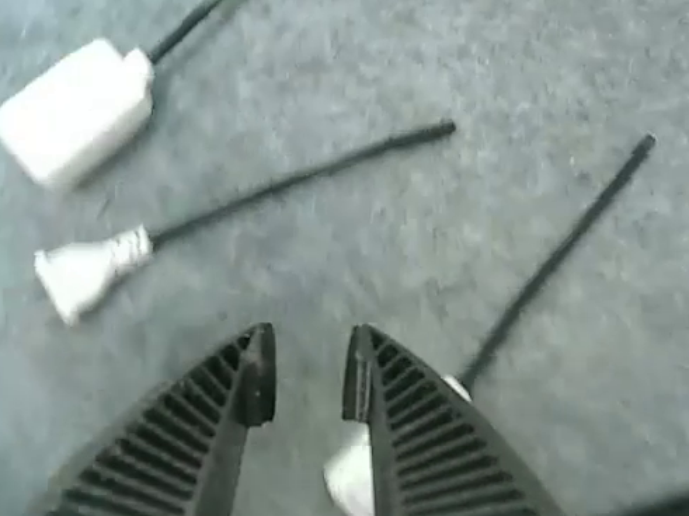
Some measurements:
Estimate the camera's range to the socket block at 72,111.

228 mm.

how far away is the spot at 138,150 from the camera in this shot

248 mm.

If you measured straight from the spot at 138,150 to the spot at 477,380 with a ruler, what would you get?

159 mm.

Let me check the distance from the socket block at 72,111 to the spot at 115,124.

15 mm.

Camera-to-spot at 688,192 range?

266 mm.

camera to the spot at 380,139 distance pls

258 mm.

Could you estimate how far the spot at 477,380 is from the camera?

241 mm.

